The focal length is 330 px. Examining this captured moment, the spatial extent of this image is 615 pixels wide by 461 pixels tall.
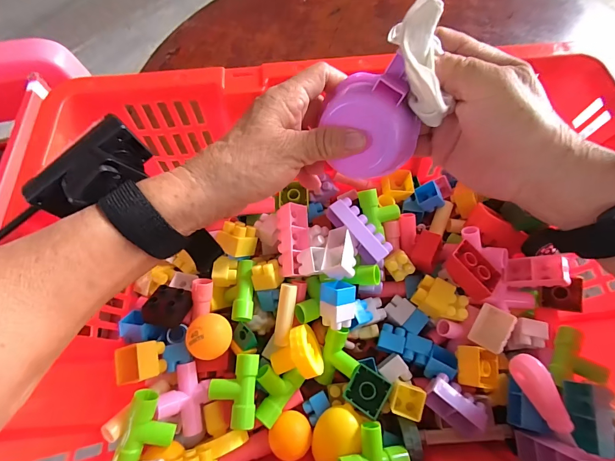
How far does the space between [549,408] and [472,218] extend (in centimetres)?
17.1

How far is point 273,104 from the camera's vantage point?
207 millimetres

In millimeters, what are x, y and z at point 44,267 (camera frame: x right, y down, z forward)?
(-130, 18, 166)

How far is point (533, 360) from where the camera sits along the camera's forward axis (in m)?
0.25

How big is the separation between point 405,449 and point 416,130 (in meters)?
0.25

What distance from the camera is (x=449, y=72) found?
199mm

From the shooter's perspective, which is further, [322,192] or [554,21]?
[554,21]

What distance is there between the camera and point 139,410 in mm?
261

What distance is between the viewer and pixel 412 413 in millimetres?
287

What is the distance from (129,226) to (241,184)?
6.4 cm

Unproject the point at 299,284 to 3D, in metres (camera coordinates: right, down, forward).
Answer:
(-0.007, 0.052, 0.320)

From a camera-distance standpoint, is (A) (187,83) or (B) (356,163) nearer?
(B) (356,163)

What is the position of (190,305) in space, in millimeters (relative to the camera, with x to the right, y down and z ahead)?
(-110, 70, 315)

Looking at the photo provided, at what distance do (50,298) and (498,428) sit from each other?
1.115 feet

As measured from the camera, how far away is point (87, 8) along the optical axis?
1393mm

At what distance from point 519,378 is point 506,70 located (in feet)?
0.71

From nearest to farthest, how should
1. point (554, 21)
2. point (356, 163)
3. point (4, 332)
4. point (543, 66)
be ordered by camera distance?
point (4, 332) < point (356, 163) < point (543, 66) < point (554, 21)

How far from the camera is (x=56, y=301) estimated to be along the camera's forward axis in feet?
0.55

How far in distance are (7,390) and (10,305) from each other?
0.137ft

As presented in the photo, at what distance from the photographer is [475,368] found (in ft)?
0.92

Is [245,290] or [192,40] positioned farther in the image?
[192,40]

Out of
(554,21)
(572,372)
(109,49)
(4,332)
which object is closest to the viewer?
(4,332)

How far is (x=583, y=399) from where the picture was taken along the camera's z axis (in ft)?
0.84
